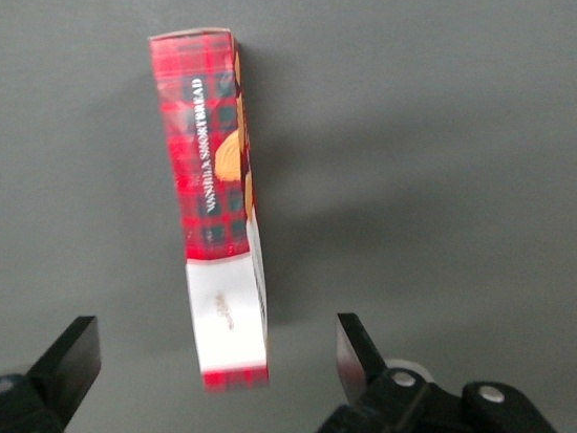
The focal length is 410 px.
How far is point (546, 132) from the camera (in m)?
0.310
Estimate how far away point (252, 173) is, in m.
0.320
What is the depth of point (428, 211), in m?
0.327
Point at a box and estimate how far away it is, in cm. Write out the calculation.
Position in the image: (213, 171)
Opposite edges: (191, 29), (241, 384)
Size in pixels = sqrt((241 - 191)^2 + (384 - 29)^2) = 359 px
Actual size: about 20.5 cm
Distance = focal length * actual size / size in pixels = 410 * 20.5 / 359 = 23.4 cm
